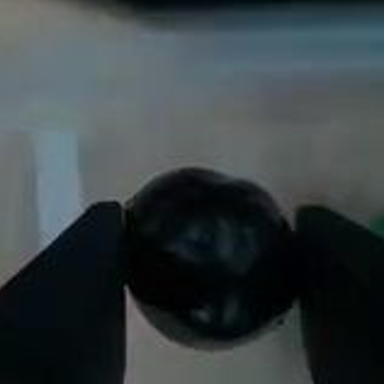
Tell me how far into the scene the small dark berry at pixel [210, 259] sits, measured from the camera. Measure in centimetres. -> 10.1
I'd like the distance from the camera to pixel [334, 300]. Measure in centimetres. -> 9.2
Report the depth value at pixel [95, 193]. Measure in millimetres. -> 219
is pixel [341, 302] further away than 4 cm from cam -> yes
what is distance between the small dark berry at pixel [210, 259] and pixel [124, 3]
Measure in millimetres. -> 125
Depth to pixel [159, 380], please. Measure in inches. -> 9.1
